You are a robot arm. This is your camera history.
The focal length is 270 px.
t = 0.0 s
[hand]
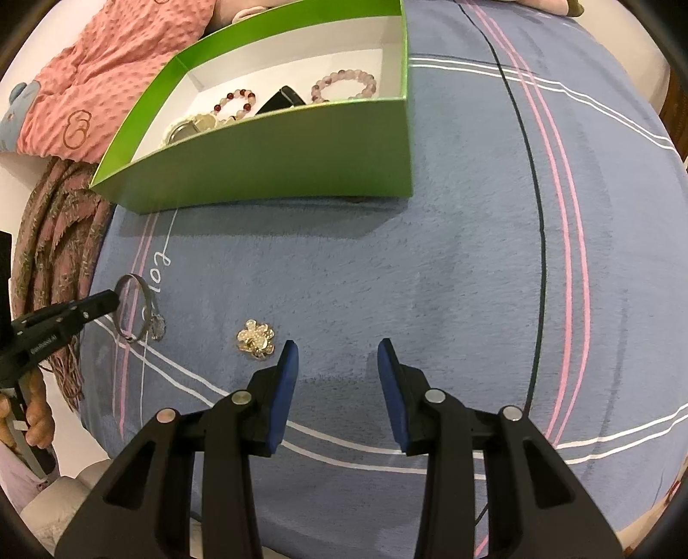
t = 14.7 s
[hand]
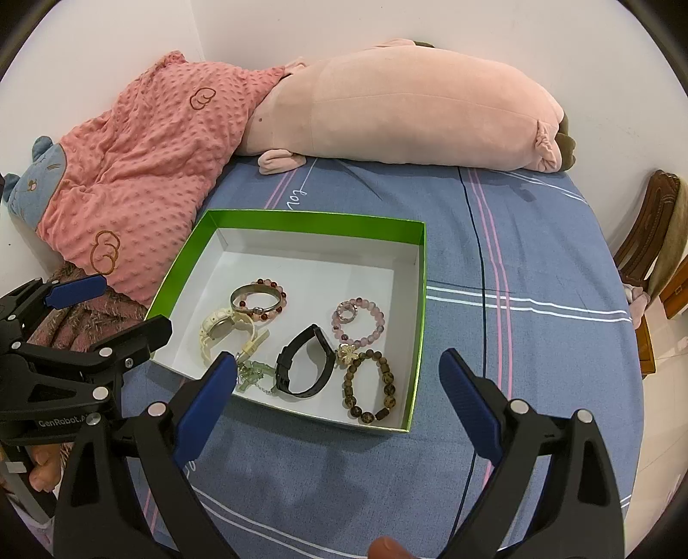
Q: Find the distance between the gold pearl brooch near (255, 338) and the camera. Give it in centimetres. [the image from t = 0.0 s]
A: approximately 14.5 cm
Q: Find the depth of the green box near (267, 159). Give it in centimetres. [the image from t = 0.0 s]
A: approximately 12.3 cm
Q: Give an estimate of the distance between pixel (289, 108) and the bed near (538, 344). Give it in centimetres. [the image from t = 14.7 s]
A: approximately 52.7 cm
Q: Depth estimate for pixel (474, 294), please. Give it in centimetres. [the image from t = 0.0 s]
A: approximately 13.1 cm
